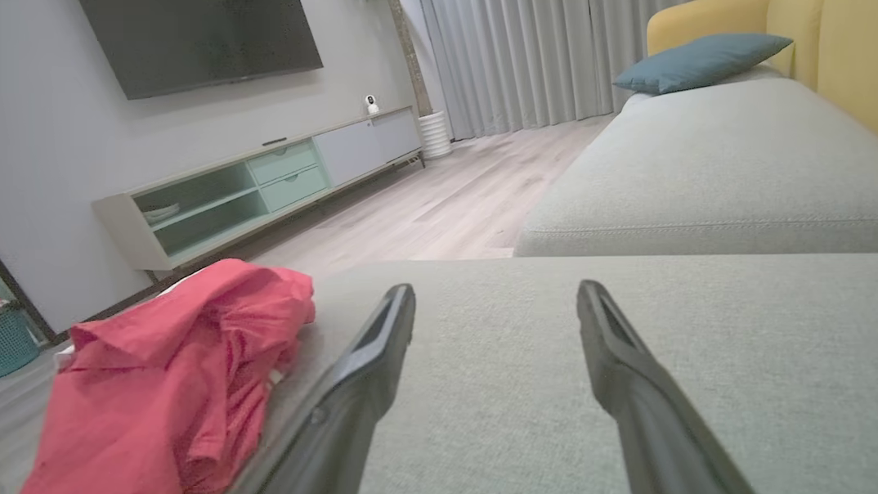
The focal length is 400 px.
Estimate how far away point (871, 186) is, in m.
0.461
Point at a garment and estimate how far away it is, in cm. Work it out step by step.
Position in the image: (160, 388)
Endpoints: (68, 367), (260, 431)
Span in pixels = √((260 − 68)² + (431 − 367)²) = 202 px
True span ≈ 14.1 cm
Distance = focal length × true span ÷ span in pixels = 400 × 14.1 ÷ 202 = 27.9 cm
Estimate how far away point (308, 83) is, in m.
2.727
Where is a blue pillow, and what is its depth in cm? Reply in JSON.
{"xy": [691, 65], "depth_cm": 137.7}
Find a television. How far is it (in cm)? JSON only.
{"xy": [190, 0], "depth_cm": 199.4}
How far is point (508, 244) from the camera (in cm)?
143.2
